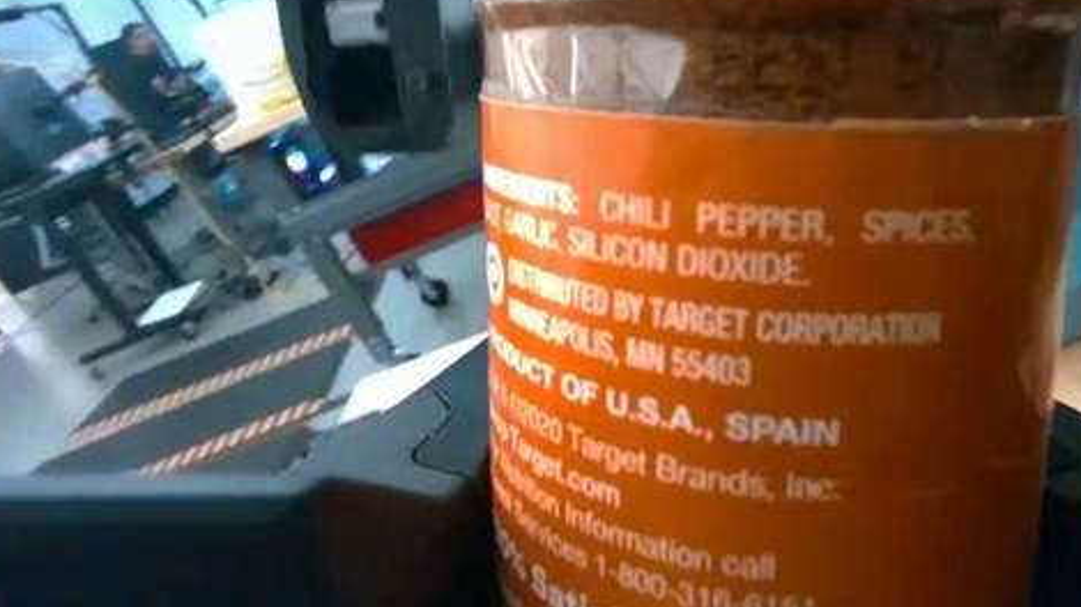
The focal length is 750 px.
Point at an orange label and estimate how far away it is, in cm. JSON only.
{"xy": [773, 288], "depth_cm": 4.1}
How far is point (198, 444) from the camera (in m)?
2.65
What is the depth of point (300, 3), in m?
0.17
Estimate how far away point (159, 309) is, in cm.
388.7
